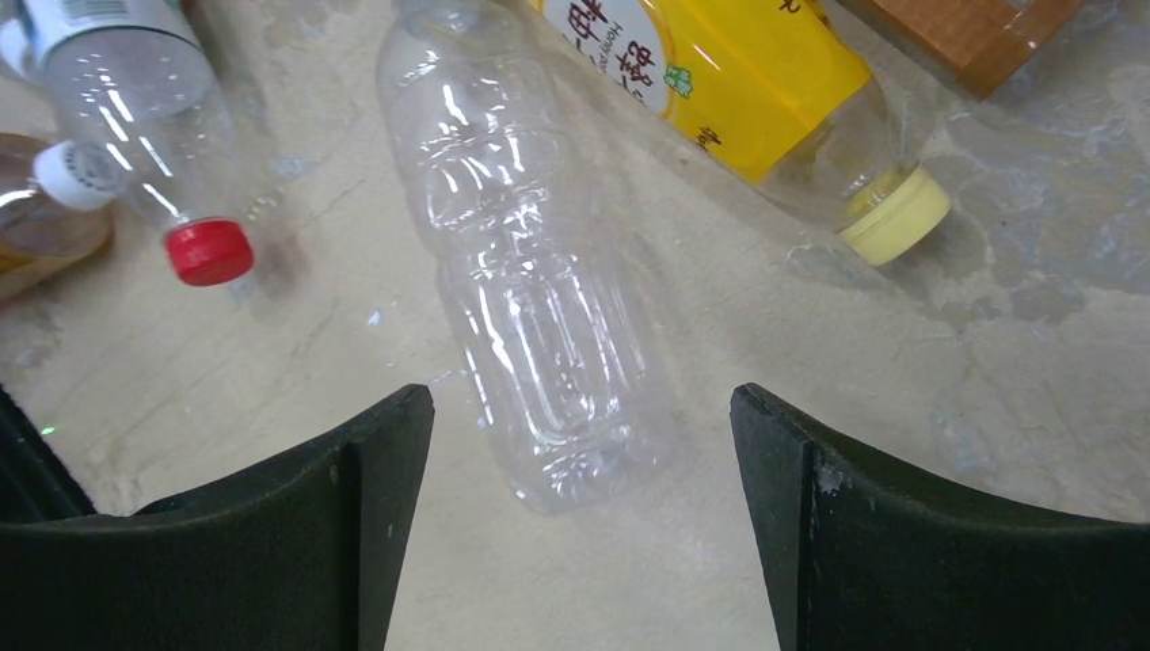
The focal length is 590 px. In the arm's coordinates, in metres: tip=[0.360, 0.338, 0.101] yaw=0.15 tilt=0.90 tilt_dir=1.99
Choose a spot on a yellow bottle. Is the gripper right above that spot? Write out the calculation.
Yellow bottle: at (61, 179)
Spot straight below the gripper: (654, 364)
Error right in the image ≈ -0.267 m
Error up in the image ≈ 0.084 m
Image right, in the arm's axes = (cos(yaw), sin(yaw)) = (cos(0.15), sin(0.15)) = (0.989, 0.149)
Image up, in the arm's axes = (-sin(yaw), cos(yaw)) = (-0.149, 0.989)
Move = error right * image right + error up * image up = -0.267 * (0.989, 0.149) + 0.084 * (-0.149, 0.989) = (-0.277, 0.043) m
Target = tip + move = (0.360, 0.338) + (-0.277, 0.043) = (0.083, 0.381) m
Length of the move = sqrt((-0.277)^2 + 0.043^2) = 0.280 m
Lined up (within 0.02 m)? 0.280 >= 0.02, so no
